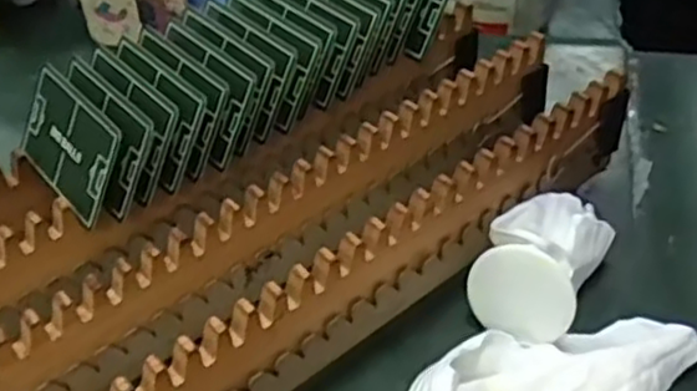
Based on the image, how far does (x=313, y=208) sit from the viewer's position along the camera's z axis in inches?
15.88

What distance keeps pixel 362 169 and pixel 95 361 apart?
15.8 centimetres

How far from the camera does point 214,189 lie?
43.1 centimetres

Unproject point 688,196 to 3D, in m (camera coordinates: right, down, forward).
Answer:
(0.207, 0.000, 0.491)

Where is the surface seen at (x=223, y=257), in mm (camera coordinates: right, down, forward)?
(-59, 29, 378)

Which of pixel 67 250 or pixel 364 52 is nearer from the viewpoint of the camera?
pixel 67 250

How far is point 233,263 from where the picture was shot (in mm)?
383

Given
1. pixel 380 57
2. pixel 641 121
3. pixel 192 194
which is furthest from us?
pixel 641 121

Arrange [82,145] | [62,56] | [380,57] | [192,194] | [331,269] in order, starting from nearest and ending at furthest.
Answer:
[331,269], [82,145], [192,194], [380,57], [62,56]

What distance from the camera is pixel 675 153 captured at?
521 mm

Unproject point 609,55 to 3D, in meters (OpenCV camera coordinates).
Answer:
(0.187, -0.100, 0.581)

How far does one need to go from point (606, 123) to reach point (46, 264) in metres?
0.296

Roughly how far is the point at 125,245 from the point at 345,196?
4.46 inches

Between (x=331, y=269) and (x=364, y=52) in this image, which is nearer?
(x=331, y=269)

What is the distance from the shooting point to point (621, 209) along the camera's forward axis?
469 millimetres

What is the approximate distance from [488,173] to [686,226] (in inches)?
6.22

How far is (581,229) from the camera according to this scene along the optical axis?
407mm

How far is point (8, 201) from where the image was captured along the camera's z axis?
1.320 ft

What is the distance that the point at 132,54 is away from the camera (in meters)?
0.419

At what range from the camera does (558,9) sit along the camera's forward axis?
0.683 metres

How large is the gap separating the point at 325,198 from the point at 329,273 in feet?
0.227

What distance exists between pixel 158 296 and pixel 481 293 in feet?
0.515

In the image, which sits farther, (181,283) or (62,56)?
(62,56)
